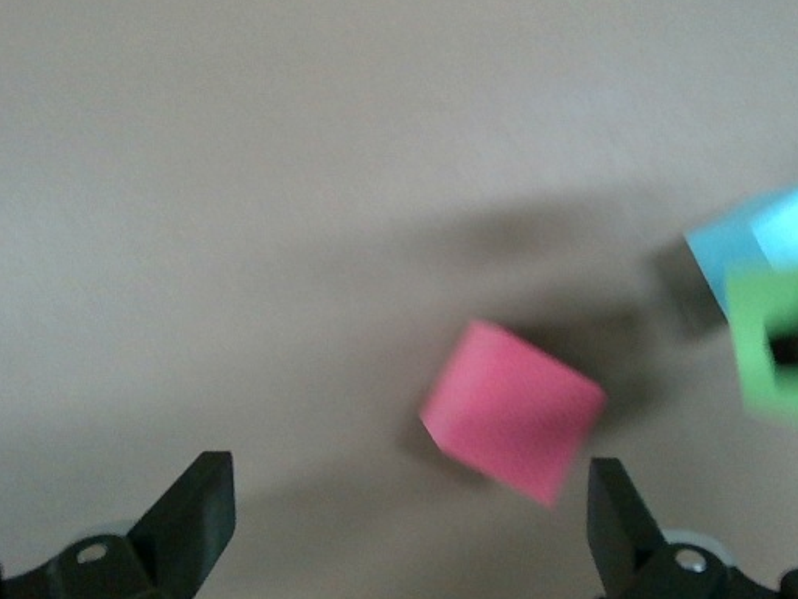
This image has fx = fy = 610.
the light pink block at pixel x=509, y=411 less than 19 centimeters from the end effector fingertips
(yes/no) Yes
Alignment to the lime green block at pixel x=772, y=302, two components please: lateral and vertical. You'd go 13.7 centimeters right and 3.9 centimeters up.
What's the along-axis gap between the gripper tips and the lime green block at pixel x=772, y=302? 7.5 centimeters more.
